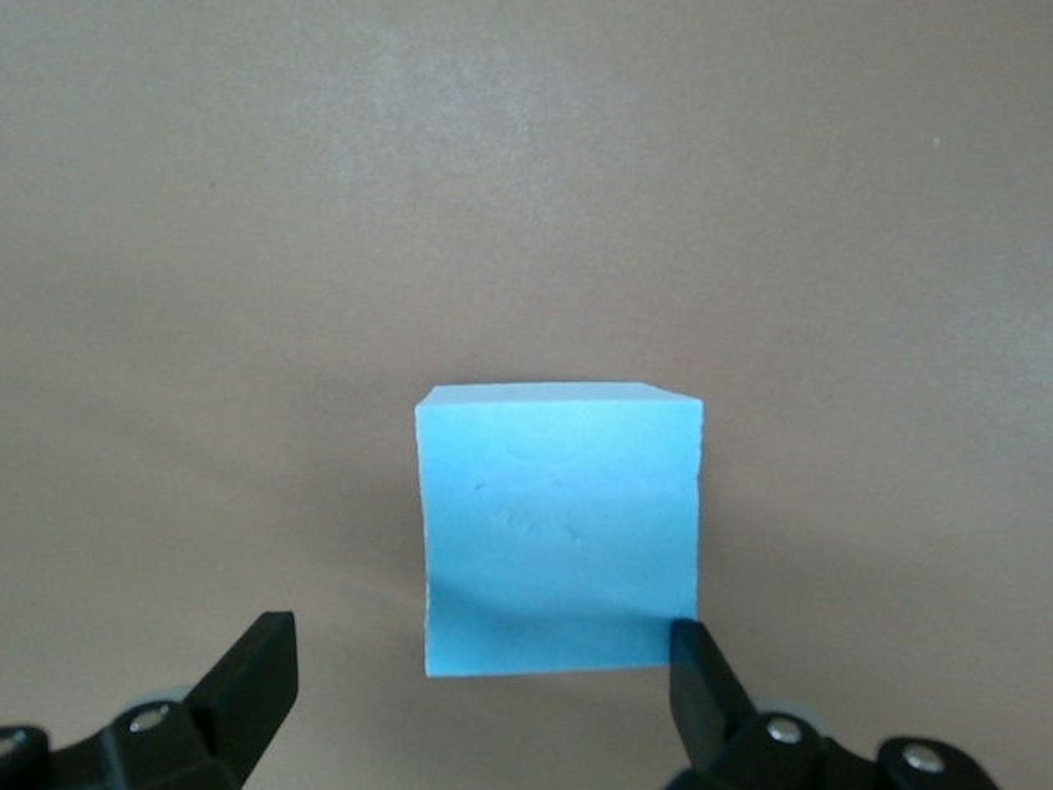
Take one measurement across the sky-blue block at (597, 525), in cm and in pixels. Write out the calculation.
True span ≈ 6.0 cm
Edge pixels: (424, 531), (696, 523)
Apparent span = sqrt((696 - 424)^2 + (531 - 523)^2) = 272 px
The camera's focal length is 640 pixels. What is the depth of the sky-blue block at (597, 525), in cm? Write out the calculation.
Depth = focal length * true span / apparent span = 640 * 6.0 / 272 = 14.1 cm
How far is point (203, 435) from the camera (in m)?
0.20
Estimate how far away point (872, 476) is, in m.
0.19
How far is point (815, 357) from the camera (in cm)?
19.1
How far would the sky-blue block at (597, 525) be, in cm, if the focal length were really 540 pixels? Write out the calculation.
Depth = focal length * true span / apparent span = 540 * 6.0 / 272 = 11.9 cm
